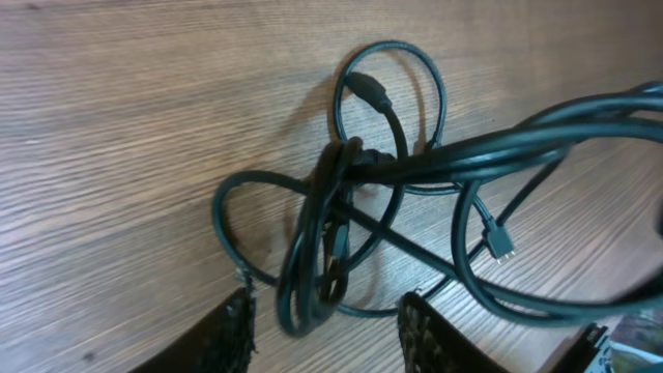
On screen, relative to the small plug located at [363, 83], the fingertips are lower.
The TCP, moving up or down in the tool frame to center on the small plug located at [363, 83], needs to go 0.034 metres up.
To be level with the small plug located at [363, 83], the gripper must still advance 0.171 metres.
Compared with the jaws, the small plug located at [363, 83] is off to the right.
